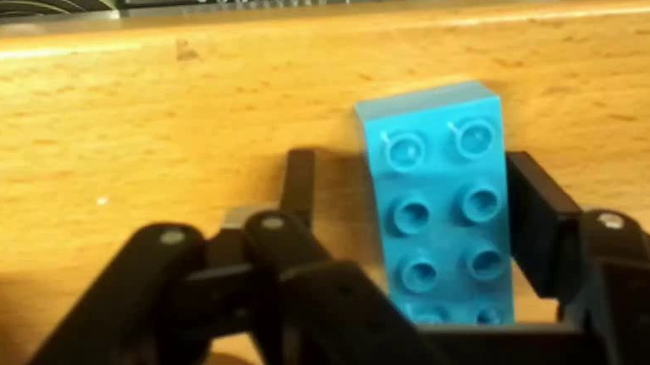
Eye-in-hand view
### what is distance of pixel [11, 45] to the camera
154 millimetres

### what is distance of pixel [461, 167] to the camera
154 millimetres

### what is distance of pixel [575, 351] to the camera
93 millimetres

